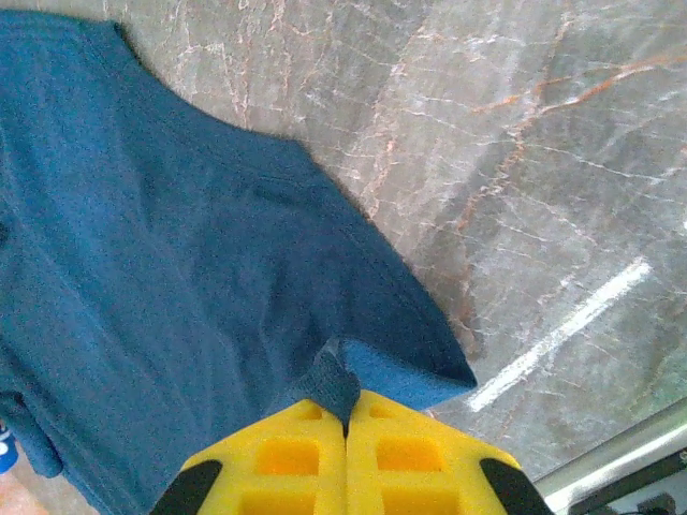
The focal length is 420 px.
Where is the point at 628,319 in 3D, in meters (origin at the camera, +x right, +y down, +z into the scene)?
(0.126, 0.029, 0.187)

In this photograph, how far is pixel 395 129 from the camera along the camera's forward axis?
0.659ft

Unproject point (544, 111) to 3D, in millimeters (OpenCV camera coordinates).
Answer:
(81, -59, 171)

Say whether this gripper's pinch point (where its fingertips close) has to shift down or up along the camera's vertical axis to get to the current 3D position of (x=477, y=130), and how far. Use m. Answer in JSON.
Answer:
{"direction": "up", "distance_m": 0.090}

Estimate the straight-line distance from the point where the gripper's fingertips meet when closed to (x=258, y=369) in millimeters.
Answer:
214

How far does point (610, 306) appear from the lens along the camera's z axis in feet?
0.62

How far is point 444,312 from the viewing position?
226 millimetres

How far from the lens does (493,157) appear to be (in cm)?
18.6

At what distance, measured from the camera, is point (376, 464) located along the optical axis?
0.07 metres

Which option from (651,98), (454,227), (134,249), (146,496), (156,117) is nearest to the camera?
(651,98)

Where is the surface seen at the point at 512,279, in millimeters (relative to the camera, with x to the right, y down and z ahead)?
(80, 12, 203)

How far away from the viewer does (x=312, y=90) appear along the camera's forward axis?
0.696ft

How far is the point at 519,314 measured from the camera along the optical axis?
0.21 metres

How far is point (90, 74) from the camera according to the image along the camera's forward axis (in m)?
0.28

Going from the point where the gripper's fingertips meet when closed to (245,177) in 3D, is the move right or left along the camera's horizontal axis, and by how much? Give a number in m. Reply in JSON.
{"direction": "left", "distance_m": 0.061}

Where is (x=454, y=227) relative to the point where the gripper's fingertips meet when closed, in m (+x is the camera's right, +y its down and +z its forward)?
(0.052, -0.048, 0.113)

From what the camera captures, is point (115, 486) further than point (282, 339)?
Yes

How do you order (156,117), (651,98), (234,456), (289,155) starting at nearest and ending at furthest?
(234,456)
(651,98)
(289,155)
(156,117)

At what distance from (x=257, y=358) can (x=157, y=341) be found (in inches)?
4.39

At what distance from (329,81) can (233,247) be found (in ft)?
0.40

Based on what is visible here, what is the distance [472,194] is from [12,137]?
360mm

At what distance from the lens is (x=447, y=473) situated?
0.203ft

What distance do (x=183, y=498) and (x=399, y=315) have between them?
188 mm

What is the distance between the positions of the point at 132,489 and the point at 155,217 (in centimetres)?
35.1

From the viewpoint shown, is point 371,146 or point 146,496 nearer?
point 371,146

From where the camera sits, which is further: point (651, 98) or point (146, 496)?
point (146, 496)

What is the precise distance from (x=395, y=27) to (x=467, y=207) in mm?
87
